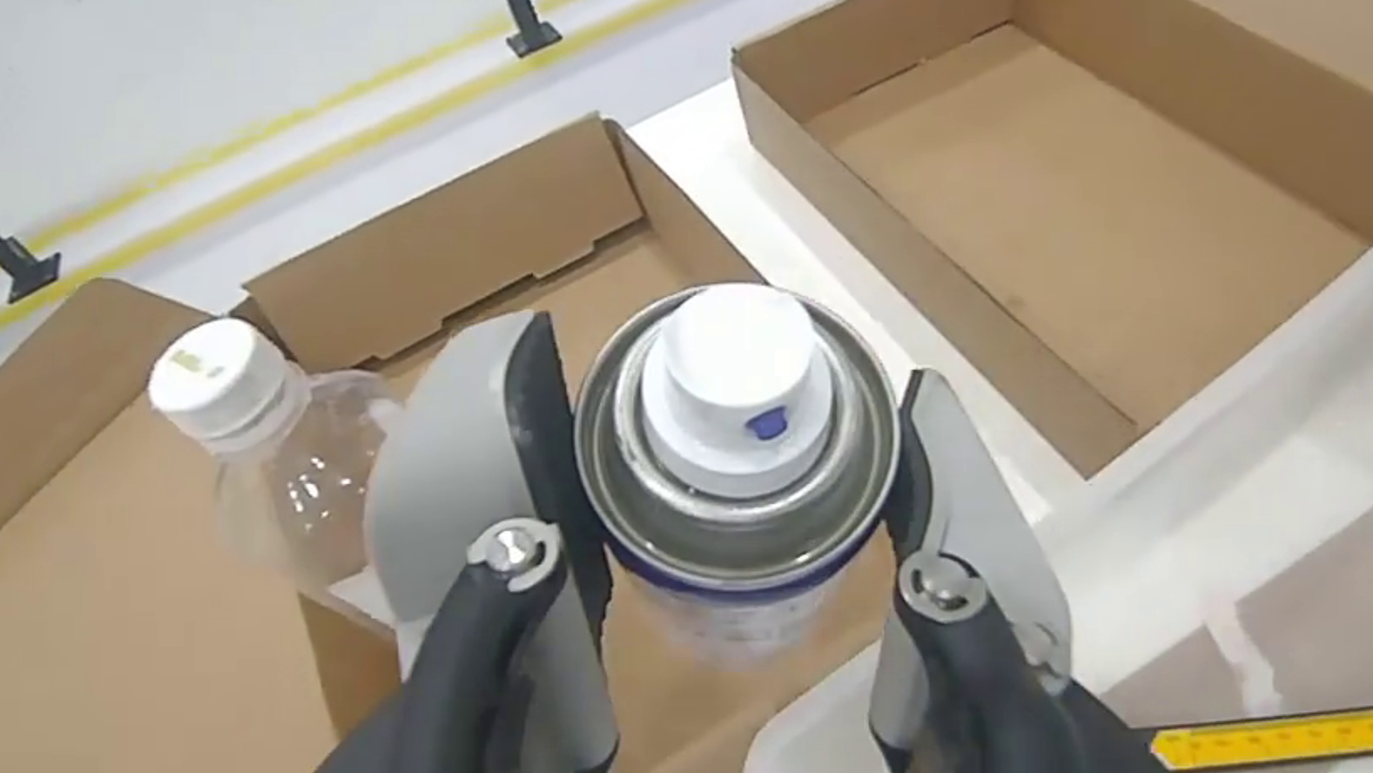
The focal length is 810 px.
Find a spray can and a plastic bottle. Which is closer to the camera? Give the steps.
Spray can: pixel (736, 420), depth ≈ 9.6 cm
Plastic bottle: pixel (296, 444), depth ≈ 22.2 cm
Depths: 9.6 < 22.2
Answer: spray can
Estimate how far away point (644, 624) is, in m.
0.331
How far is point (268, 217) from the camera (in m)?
1.943
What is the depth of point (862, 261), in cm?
43.0
